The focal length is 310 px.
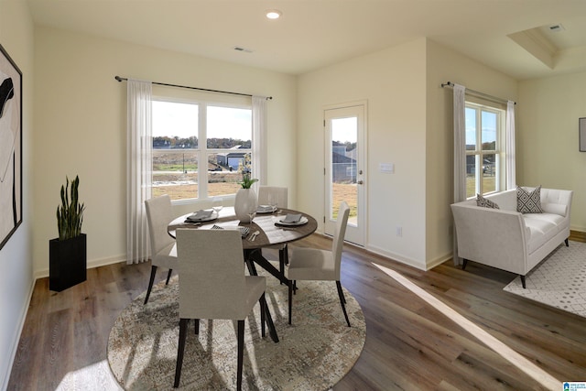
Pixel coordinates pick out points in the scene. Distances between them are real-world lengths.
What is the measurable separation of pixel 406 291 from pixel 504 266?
1.13 meters

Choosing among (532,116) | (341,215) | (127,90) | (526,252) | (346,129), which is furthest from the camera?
(532,116)

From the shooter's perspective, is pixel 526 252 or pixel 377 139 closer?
pixel 526 252

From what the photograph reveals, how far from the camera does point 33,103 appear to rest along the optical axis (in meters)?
3.21

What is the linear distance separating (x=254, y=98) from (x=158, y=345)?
12.0 feet

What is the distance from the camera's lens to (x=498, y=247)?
330 cm

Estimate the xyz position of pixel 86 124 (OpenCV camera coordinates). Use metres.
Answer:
(-2.36, -0.80, 3.55)

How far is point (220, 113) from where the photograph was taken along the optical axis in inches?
181

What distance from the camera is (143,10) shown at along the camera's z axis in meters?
2.91

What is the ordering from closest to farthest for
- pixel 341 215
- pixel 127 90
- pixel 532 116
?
pixel 341 215, pixel 127 90, pixel 532 116

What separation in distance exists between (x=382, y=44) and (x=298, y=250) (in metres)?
2.73

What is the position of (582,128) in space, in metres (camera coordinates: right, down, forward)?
(4.73, -1.09, 5.07)

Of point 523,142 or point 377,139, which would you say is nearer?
point 377,139

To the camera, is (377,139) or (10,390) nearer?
(10,390)

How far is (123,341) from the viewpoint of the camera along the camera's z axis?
2.23m

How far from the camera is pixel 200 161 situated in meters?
4.43

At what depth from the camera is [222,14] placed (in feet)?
9.74

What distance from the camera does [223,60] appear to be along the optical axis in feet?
14.7

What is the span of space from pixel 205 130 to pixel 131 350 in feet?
10.0

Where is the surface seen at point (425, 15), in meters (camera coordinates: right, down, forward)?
(1.27, -1.72, 2.97)

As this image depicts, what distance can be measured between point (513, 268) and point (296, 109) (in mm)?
3858

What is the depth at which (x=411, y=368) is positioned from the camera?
6.48 feet

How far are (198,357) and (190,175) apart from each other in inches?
111
